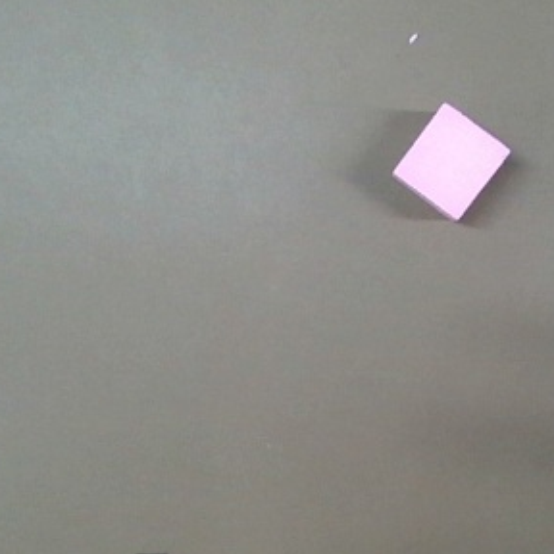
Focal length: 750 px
Is the pink block at column 454, row 158 narrower than a width of 0.1 m?
Yes
Does the pink block at column 454, row 158 have to move left or right to be centred horizontally in the picture?
Left
